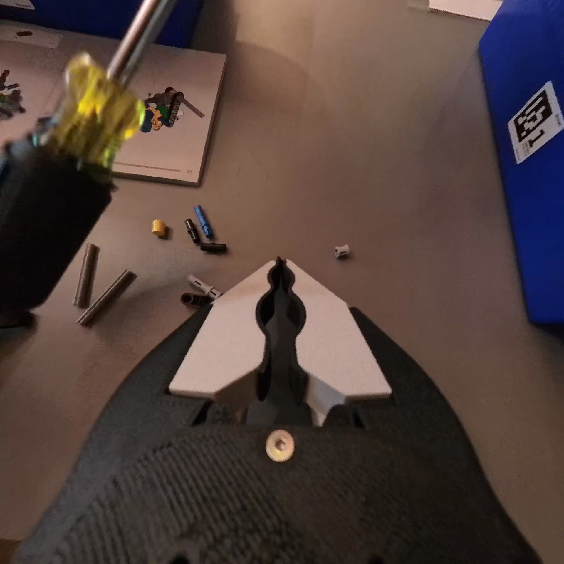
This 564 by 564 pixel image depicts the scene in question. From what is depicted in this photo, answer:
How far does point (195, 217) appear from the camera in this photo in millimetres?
161

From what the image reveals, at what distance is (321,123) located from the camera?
18.9cm

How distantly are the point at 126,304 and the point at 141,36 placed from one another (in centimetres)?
12.4

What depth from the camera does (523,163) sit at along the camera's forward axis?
0.547 ft

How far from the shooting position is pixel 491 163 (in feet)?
0.62

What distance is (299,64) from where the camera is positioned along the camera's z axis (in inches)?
8.06

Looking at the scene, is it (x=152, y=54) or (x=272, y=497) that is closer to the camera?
(x=272, y=497)

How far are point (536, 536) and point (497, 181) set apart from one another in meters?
0.22

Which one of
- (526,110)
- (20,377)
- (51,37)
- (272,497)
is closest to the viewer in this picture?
(272,497)

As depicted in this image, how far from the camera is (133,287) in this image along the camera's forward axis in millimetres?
146

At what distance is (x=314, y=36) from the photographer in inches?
8.46

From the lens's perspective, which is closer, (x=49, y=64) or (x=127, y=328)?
(x=127, y=328)

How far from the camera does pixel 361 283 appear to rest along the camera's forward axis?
0.511 feet

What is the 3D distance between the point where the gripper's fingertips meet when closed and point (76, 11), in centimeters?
24.8

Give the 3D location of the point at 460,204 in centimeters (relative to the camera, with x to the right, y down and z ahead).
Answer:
(13.4, -5.8, 17.7)

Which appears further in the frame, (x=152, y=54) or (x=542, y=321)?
(x=152, y=54)

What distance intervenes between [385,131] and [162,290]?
207 mm

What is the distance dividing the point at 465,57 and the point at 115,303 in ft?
1.17

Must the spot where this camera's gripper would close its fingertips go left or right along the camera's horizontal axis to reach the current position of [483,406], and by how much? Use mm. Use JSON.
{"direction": "right", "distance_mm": 119}

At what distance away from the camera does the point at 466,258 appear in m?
0.17

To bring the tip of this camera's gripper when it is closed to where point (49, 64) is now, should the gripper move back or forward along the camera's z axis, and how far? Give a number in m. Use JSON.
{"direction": "forward", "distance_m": 0.029}

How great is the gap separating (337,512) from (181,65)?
278 millimetres

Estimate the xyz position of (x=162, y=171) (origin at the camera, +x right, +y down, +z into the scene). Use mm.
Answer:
(-83, -76, 164)

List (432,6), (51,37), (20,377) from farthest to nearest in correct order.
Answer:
(432,6) > (51,37) > (20,377)

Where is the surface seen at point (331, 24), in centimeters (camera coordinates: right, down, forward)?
(4.6, -24.0, 22.1)

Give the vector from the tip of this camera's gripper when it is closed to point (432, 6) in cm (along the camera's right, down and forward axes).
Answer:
(14.9, -26.0, 8.2)

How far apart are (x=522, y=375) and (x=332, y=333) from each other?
0.15 m
